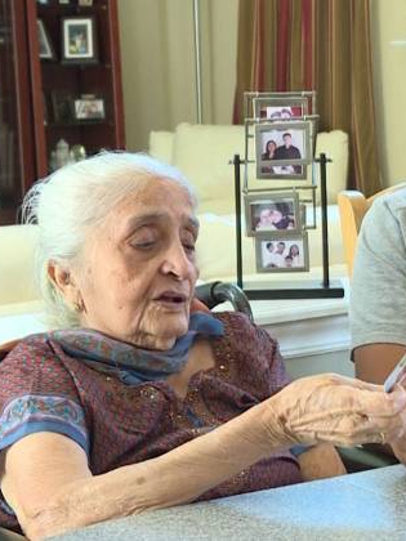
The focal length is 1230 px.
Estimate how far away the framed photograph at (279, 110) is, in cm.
225.8
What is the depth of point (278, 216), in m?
2.29
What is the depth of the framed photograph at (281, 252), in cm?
230.3
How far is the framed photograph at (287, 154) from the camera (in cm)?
227.1
